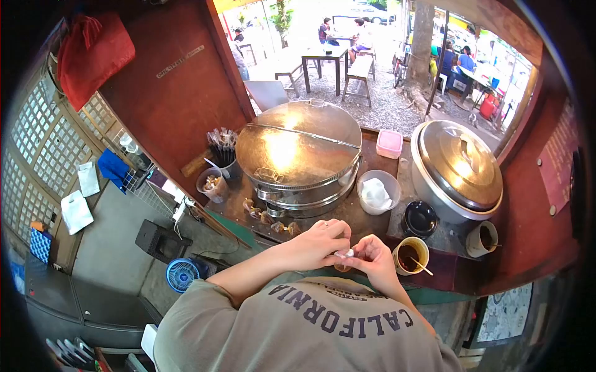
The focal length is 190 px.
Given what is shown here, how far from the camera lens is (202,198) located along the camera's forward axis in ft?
2.302

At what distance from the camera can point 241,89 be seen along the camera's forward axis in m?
0.738

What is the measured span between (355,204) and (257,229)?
352 mm

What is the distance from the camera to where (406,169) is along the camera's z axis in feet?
2.195

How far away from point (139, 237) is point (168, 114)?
151.3cm

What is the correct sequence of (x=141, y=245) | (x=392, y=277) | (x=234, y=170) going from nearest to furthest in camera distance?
(x=392, y=277)
(x=234, y=170)
(x=141, y=245)

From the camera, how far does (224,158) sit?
72.3 cm

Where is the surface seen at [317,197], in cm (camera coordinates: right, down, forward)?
(6.8, 0.7, 62.3)

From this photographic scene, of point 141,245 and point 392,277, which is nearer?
point 392,277

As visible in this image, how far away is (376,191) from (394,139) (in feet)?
0.887

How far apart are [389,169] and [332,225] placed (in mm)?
476

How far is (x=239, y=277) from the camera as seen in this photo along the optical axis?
0.336 metres

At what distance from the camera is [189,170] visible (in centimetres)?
63.6

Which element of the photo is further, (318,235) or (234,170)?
(234,170)

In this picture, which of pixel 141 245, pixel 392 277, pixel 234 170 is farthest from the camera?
pixel 141 245

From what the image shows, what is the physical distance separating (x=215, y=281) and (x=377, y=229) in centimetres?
50.4

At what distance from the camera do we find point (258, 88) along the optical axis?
73.3 cm

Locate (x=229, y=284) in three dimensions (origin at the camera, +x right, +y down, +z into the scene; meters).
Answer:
(-0.130, 0.176, 0.331)

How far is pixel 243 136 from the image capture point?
0.608 m

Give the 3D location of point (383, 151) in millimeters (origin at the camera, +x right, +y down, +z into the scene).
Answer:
(354, -178, 705)

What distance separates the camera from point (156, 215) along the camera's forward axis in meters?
1.515

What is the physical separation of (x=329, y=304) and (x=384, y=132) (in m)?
0.745
